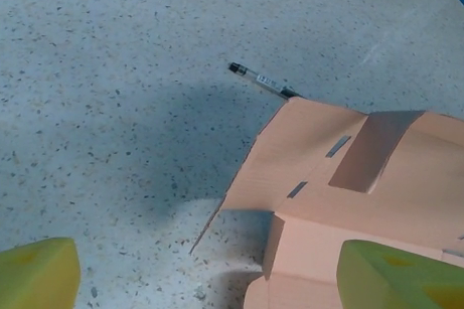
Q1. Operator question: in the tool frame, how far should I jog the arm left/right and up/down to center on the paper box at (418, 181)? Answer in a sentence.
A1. Move the gripper 0.123 m to the right and 0.065 m down.

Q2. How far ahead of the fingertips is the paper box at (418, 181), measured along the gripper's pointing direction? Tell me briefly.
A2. It's 0.120 m.

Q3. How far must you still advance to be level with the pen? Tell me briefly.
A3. About 0.269 m.

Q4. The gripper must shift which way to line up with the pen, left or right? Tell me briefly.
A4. The answer is right.

